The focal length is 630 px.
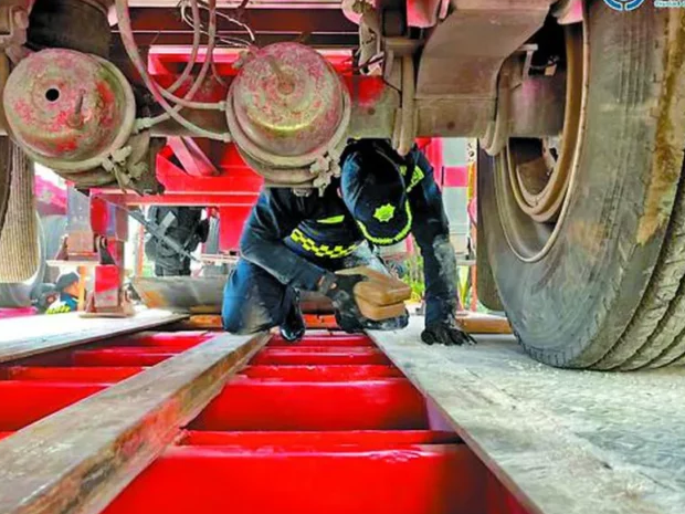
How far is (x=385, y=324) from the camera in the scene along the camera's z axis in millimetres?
2923

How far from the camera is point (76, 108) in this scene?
4.19 feet

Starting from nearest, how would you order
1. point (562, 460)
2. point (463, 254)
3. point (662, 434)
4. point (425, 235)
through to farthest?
point (562, 460) < point (662, 434) < point (425, 235) < point (463, 254)

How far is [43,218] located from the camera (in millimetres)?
5934

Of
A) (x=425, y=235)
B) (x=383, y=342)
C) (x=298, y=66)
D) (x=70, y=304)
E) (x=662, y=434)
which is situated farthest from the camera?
(x=70, y=304)

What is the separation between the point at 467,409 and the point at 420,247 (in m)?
1.60

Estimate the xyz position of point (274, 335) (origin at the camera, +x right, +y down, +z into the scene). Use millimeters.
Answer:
(-323, 373, 2980)

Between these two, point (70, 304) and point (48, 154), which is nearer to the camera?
point (48, 154)

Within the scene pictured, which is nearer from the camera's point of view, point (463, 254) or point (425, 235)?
point (425, 235)

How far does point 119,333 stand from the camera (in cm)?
254

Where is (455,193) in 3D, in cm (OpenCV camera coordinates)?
(62, -34, 343)

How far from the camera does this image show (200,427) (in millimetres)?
1249

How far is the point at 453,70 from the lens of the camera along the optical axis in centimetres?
141

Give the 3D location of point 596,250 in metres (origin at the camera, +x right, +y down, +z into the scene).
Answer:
(0.50, -0.01, 1.23)

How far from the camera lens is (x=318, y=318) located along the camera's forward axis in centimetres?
366

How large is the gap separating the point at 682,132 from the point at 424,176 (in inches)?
59.0

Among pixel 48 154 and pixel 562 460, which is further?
pixel 48 154

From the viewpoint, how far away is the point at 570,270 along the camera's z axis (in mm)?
1332

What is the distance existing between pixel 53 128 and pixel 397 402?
0.91m

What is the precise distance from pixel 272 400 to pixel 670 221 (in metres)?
0.83

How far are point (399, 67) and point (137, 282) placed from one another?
8.92 ft

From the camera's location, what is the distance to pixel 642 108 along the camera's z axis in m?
1.11

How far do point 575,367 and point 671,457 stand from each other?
68 centimetres
